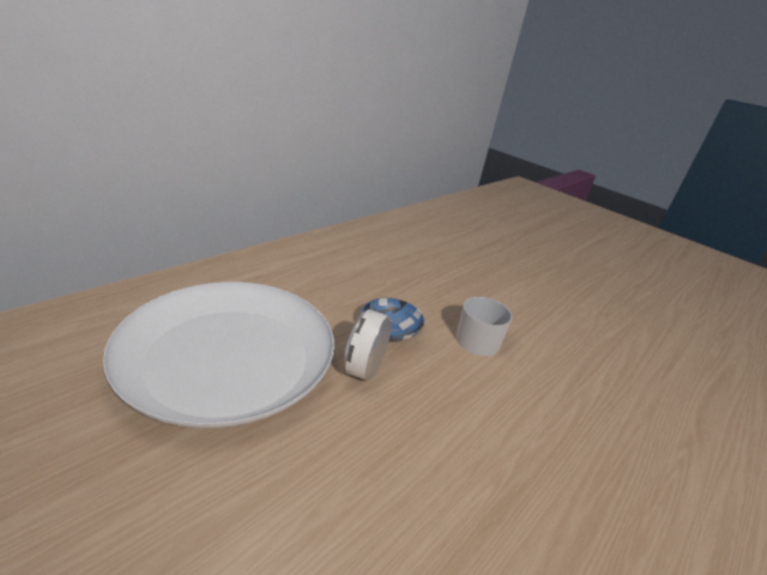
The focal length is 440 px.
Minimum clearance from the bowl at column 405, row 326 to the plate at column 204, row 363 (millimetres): 53 mm
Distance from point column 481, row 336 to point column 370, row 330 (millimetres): 185 mm
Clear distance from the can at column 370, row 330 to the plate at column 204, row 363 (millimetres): 16 mm
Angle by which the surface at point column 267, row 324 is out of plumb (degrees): 89°
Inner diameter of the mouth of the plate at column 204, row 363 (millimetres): 261 mm
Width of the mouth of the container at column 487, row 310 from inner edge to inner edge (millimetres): 69 mm
